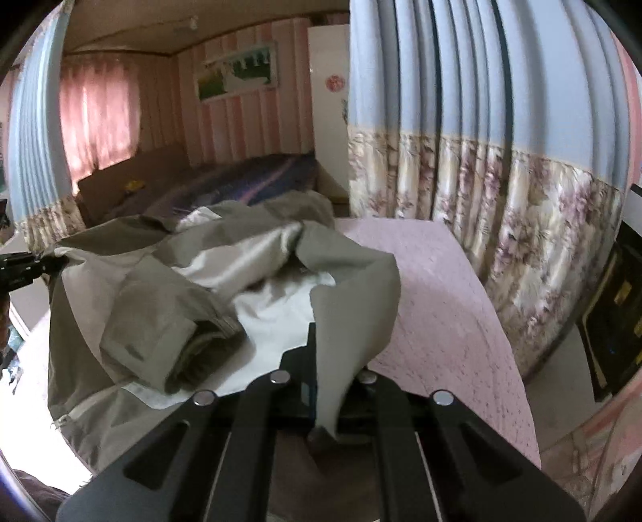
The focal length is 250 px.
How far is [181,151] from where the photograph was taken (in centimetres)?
312.0

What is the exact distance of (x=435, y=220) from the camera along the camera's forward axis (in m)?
0.631

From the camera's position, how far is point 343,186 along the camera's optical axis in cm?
270.3

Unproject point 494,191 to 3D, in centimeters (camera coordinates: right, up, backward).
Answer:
(45.0, 18.9, -51.1)

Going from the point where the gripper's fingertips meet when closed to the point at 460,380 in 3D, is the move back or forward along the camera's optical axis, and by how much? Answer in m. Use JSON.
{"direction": "forward", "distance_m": 0.102}

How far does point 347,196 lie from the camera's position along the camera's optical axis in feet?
9.060

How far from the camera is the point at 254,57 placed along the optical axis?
7.782ft

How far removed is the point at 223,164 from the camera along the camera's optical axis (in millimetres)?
2992

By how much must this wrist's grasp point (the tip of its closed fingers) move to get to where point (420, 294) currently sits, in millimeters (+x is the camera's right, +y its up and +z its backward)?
(156, -13, -241)

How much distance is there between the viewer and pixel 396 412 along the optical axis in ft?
0.198

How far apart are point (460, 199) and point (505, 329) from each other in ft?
1.727

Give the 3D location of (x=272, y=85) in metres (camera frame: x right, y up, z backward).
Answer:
(-0.655, 2.354, -2.609)

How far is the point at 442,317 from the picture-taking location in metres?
0.323

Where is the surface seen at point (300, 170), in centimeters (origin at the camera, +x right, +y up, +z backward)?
(-19.2, 85.5, -214.3)

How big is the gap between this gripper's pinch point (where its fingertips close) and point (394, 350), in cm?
19.2

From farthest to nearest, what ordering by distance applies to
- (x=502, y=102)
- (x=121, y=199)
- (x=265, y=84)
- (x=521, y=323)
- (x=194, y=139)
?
(x=194, y=139)
(x=265, y=84)
(x=121, y=199)
(x=521, y=323)
(x=502, y=102)

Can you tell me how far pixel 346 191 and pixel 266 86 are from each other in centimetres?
184.4

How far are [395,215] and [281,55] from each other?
318.7 cm

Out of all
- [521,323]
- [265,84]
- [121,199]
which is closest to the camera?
[521,323]

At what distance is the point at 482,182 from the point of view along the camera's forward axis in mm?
528

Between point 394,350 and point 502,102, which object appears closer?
point 394,350

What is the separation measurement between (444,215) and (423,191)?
3.54 inches

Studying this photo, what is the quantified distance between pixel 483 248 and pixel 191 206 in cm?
171.7

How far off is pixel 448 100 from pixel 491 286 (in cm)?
52.7

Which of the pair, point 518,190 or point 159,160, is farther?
point 159,160

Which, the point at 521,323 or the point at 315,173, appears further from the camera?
the point at 315,173

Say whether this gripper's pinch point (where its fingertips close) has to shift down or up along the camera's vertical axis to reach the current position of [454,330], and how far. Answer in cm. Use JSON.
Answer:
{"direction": "down", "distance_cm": 5.6}
